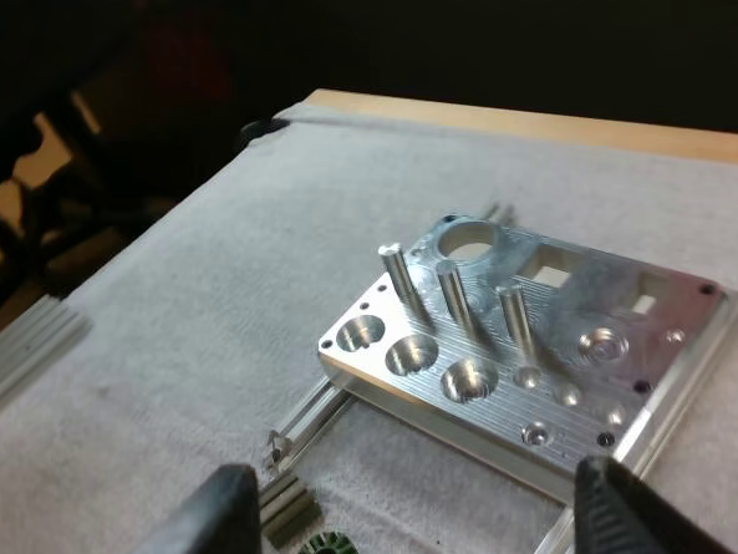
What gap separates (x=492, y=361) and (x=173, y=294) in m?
0.38

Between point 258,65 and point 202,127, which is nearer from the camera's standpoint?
point 258,65

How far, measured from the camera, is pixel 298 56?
1.42m

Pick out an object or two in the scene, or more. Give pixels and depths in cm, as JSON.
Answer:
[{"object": "fixture", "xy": [519, 347], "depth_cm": 52.4}]

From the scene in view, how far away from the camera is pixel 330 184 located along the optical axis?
33.38 inches

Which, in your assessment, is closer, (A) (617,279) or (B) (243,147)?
(A) (617,279)

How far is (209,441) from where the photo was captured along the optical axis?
0.61 metres

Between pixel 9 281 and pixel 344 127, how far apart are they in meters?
1.54

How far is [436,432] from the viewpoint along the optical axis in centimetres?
52.9

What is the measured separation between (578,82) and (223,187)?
21.71 inches

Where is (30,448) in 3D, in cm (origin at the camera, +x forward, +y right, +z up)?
(66.8, -29.6, -15.0)

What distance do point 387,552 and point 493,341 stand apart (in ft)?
0.53

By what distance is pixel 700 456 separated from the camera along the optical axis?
19.18 inches

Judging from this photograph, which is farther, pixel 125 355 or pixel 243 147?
pixel 243 147

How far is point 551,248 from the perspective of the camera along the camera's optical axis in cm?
58.9

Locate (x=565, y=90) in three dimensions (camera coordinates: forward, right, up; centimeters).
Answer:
(113.5, 29.2, 27.7)

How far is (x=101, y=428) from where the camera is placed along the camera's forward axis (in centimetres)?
66.0

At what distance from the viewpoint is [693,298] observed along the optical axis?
0.52m
